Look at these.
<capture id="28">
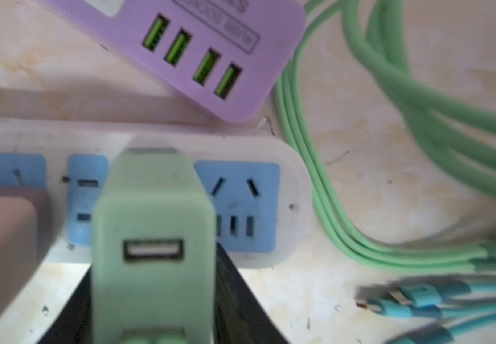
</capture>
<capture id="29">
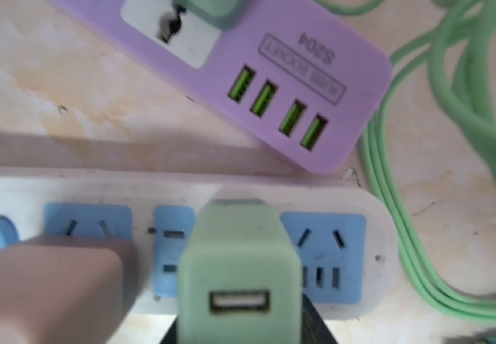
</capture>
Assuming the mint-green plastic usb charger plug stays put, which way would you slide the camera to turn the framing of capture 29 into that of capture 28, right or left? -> right
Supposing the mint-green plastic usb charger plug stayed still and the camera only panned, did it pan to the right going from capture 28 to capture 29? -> no
